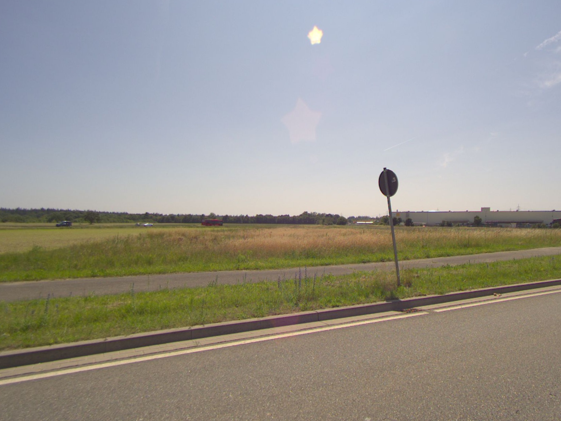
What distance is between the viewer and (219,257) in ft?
44.7

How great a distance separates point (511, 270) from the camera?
9.59 m

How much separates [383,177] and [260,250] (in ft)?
26.5

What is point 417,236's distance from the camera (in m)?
20.9

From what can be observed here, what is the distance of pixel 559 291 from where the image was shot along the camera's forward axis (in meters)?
7.40

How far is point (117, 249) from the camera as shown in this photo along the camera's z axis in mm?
14735

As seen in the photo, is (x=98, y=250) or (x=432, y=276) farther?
(x=98, y=250)

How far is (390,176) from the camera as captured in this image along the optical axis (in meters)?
7.79

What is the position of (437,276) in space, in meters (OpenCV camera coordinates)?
(3.82, 1.54, 8.45)

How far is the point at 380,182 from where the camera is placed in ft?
26.4

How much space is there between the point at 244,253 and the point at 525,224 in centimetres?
2838

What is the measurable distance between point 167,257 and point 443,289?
9165 millimetres

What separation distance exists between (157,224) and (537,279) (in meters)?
23.2

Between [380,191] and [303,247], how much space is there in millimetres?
7872

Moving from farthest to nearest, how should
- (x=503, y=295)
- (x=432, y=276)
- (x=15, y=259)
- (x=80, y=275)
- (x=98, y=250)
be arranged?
(x=98, y=250), (x=15, y=259), (x=80, y=275), (x=432, y=276), (x=503, y=295)

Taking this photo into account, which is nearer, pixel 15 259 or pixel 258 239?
pixel 15 259

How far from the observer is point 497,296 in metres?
7.07

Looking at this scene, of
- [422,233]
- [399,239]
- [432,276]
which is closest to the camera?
[432,276]

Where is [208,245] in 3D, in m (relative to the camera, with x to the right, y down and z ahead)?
(-3.07, 1.46, 15.77)

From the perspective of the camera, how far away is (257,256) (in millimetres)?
13555

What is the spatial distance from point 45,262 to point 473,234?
21.9 meters

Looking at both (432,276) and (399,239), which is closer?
(432,276)

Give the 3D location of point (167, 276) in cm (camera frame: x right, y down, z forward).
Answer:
(-293, 165, 966)
